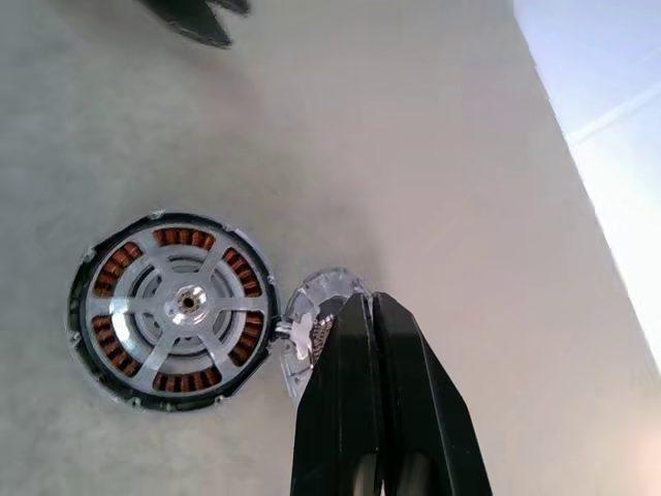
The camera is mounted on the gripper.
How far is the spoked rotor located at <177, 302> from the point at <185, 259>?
Approximately 1.9 centimetres
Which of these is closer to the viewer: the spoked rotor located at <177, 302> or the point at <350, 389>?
The point at <350, 389>
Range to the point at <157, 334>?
Approximately 16.2 centimetres
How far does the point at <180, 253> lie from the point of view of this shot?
Approximately 17.5 centimetres
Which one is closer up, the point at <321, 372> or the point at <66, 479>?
The point at <321, 372>
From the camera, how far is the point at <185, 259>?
Approximately 17.6 centimetres
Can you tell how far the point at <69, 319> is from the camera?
Approximately 15.9 centimetres
